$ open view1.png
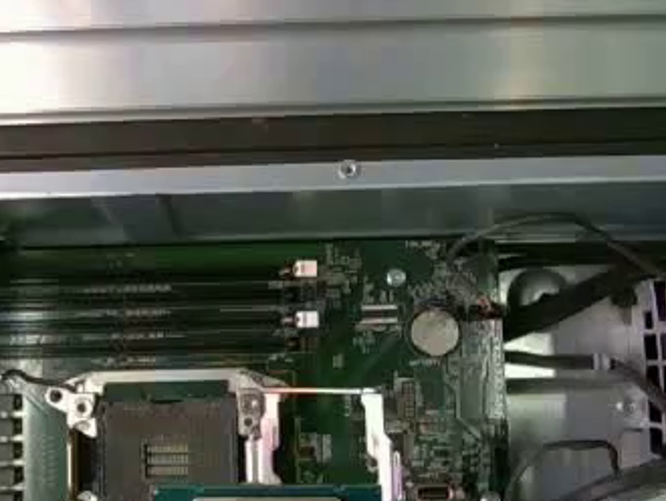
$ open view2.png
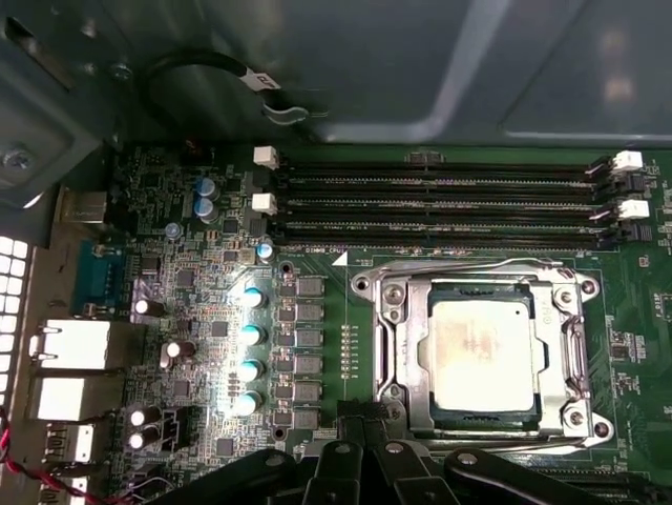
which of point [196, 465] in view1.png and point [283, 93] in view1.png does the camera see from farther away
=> point [283, 93] in view1.png
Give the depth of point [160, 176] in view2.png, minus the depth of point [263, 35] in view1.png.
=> -19.4cm
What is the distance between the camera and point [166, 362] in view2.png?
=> around 16.7cm
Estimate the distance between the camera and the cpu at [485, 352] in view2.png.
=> around 16.1cm
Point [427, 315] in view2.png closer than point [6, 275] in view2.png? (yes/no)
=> no
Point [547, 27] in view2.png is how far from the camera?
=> around 11.8cm
